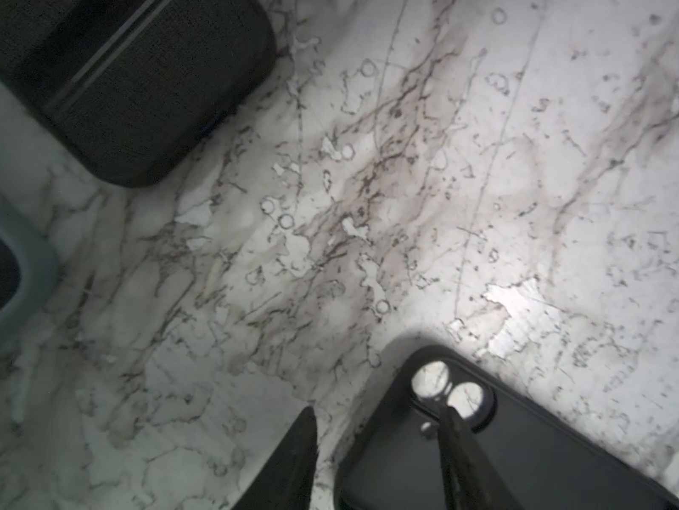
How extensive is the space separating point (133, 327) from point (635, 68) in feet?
0.707

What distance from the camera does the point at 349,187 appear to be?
0.354 feet

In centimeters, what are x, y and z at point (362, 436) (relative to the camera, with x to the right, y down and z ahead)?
(1.0, 6.6, 11.0)

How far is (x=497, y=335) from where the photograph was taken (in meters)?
0.110

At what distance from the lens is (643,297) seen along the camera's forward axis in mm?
107

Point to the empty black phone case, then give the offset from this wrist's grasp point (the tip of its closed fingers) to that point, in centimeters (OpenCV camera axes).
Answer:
(551, 455), offset (7.8, 2.6, 1.5)

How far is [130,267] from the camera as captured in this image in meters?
0.112

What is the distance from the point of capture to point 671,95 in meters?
0.102

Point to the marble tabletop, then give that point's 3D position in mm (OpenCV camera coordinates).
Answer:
(529, 177), at (76, -29, 106)

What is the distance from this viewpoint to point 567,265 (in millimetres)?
107

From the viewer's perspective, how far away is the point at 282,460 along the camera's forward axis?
0.071m

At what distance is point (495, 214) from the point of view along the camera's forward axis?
0.350 ft

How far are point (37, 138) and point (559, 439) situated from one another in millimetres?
220

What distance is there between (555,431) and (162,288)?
163mm

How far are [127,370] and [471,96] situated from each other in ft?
0.525

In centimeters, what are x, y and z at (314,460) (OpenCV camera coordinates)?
(-0.8, 6.2, 9.3)
